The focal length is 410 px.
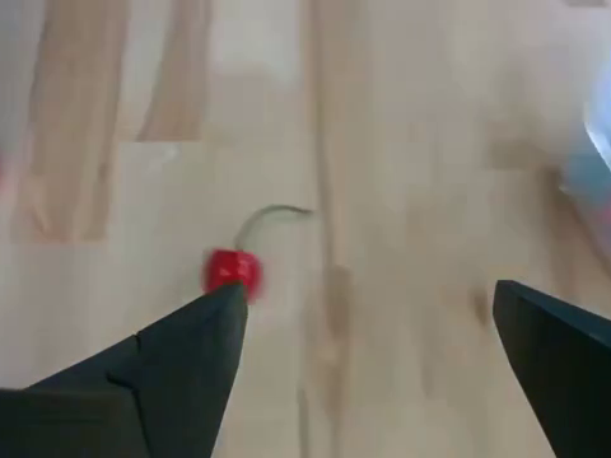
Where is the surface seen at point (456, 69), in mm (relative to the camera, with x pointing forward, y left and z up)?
(214, -81, 85)

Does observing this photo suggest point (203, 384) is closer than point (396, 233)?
Yes

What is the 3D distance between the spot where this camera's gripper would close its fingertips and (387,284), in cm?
8.7

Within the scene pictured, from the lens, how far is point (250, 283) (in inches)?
7.49

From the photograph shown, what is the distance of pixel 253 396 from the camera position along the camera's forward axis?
7.28 inches

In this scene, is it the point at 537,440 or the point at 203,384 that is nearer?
the point at 203,384

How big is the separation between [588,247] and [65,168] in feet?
0.849

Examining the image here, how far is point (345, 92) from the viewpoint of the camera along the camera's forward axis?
0.214 metres

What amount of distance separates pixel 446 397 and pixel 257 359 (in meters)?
0.086

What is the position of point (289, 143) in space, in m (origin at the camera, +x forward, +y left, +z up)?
(0.210, 0.007, 0.043)

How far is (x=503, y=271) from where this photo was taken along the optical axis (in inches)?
7.47

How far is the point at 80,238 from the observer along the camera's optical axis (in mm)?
204

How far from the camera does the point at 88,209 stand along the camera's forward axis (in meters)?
0.207

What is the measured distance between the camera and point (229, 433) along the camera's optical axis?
18.2cm

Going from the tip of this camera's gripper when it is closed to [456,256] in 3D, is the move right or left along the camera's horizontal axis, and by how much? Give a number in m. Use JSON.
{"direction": "right", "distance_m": 0.051}

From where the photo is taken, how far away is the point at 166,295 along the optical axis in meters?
0.197

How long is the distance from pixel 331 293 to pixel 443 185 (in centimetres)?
7.7

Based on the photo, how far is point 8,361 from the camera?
0.194 metres

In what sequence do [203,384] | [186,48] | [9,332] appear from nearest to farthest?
[203,384] < [9,332] < [186,48]

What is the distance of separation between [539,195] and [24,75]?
0.268 metres

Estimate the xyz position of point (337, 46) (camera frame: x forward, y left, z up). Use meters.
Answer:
(0.220, -0.018, 0.098)

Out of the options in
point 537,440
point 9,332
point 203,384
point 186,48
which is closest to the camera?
point 203,384

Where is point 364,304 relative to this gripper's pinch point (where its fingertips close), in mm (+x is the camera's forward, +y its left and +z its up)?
(83, -7, -16)

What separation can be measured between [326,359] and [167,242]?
0.303 ft

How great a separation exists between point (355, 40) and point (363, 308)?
14.2 cm

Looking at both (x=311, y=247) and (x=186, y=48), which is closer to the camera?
(x=311, y=247)

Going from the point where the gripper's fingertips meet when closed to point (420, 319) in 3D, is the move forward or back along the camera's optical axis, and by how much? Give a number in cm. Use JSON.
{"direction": "forward", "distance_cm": 8.0}
